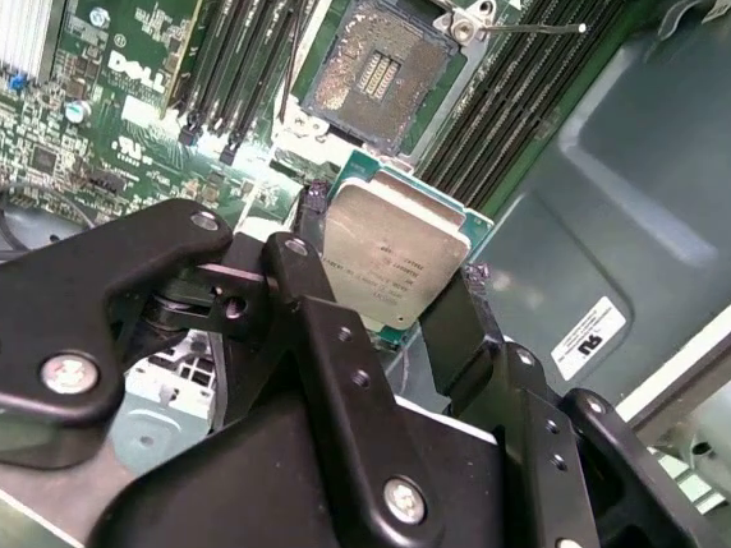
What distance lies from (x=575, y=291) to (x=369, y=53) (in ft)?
0.442

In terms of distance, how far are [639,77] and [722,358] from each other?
0.140 metres

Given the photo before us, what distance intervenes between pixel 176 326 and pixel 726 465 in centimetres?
39.1

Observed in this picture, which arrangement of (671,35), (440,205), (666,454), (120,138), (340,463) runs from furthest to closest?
1. (666,454)
2. (120,138)
3. (671,35)
4. (440,205)
5. (340,463)

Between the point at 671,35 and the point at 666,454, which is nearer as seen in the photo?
the point at 671,35

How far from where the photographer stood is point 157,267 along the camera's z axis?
0.088m

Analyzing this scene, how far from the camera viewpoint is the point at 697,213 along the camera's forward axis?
0.165 metres

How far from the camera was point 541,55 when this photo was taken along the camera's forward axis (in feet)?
0.760

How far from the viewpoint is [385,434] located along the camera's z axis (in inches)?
2.81

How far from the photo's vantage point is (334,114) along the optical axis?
238 millimetres

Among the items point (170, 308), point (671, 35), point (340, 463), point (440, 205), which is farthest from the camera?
point (671, 35)

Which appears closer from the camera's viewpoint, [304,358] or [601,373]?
[304,358]

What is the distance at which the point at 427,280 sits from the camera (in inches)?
6.03

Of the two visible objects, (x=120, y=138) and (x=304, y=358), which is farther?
(x=120, y=138)

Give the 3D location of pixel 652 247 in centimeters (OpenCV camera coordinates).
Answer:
(9.7, -0.9, 17.3)

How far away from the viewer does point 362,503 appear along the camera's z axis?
60mm

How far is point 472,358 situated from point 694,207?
0.317ft

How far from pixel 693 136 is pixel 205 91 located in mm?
200

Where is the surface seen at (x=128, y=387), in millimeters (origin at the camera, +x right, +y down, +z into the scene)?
(-107, 51, 223)

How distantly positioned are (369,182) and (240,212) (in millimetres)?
142

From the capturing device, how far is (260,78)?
231 mm

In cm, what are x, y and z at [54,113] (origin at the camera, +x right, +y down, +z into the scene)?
(-15.0, -7.8, 23.8)

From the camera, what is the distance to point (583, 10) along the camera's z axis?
0.223 metres
